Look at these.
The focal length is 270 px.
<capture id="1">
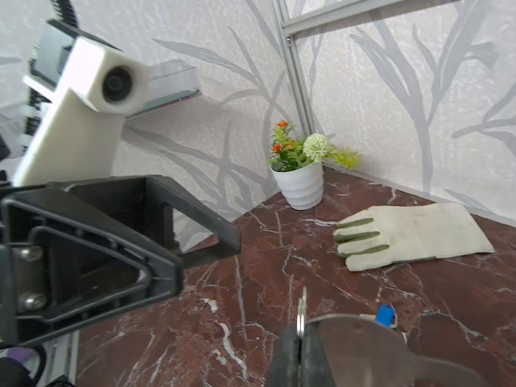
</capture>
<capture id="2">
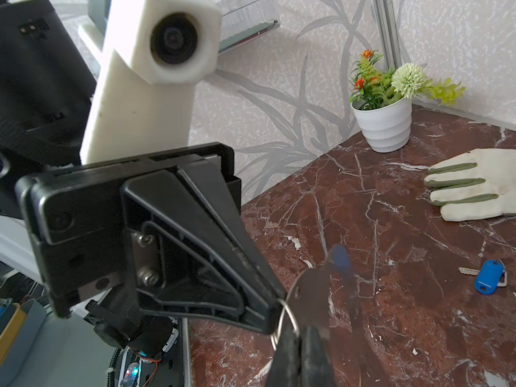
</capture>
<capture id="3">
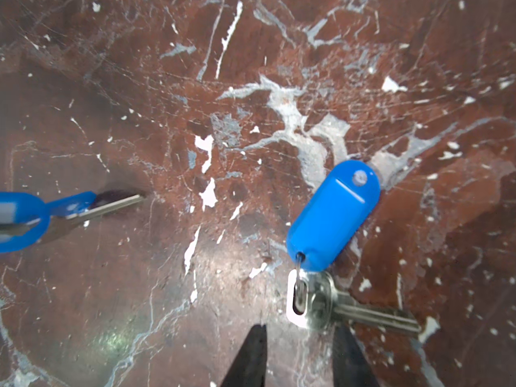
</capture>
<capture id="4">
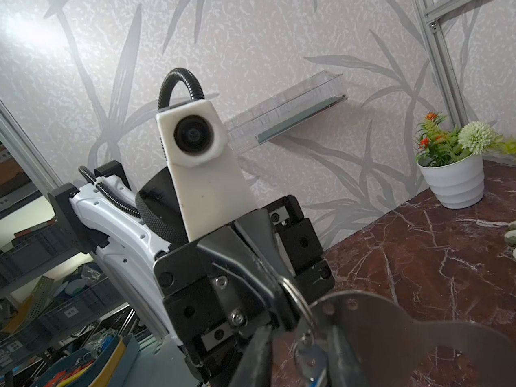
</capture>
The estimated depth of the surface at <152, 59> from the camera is 68.3 cm.
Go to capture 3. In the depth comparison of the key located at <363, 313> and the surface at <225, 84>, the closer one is the key located at <363, 313>.
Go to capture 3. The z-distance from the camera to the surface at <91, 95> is 17.4 cm.
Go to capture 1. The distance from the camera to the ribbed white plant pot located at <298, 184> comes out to 64.5 cm.
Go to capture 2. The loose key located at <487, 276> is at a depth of 32.2 cm.
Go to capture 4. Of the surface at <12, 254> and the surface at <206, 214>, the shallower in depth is the surface at <206, 214>.
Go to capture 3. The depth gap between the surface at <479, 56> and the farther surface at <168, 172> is 6.2 cm.
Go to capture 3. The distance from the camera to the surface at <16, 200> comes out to 12.9 cm.
